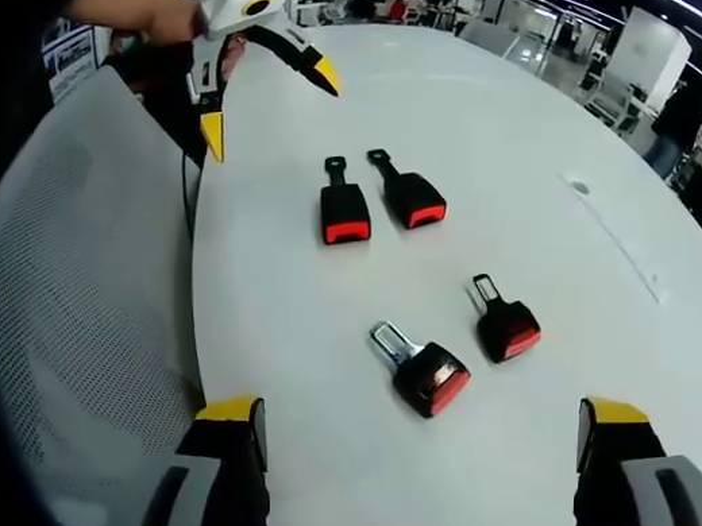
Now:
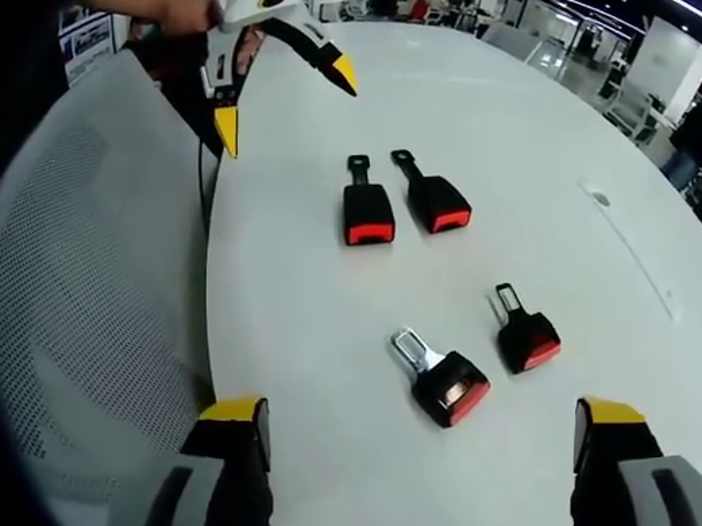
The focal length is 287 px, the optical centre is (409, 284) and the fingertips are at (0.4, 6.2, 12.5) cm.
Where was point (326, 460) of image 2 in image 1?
[314, 455]
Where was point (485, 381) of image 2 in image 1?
[465, 370]
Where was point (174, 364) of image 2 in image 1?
[163, 371]
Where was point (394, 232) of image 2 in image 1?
[371, 230]
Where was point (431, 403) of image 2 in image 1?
[412, 395]
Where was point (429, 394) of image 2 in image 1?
[410, 385]
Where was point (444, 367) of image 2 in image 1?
[424, 358]
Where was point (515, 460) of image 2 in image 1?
[499, 449]
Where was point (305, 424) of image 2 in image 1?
[293, 420]
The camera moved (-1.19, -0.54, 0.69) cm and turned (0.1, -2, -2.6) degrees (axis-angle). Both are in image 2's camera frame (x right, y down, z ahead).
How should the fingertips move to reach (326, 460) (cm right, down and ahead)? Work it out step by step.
Match in image 1: (314, 455)
Lens distortion: too large to triangulate
Estimated depth ≈ 18.9 cm
Right of the camera ≈ -6.6 cm
Down from the camera ≈ 13.9 cm
Offset = (right, down, depth) - fingertips = (-6.6, 13.9, 18.9) - (0.4, 6.2, 12.5) = (-7.0, 7.7, 6.4) cm
If I closed now, would that point be between the fingertips? no
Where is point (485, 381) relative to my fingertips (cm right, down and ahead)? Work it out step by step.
Match in image 1: (465, 370)
Lens distortion: too large to triangulate
Estimated depth ≈ 22.6 cm
Right of the camera ≈ 6.4 cm
Down from the camera ≈ 8.1 cm
Offset = (right, down, depth) - fingertips = (6.4, 8.1, 22.6) - (0.4, 6.2, 12.5) = (6.0, 1.9, 10.1) cm
If I closed now, would that point be between the fingertips? no
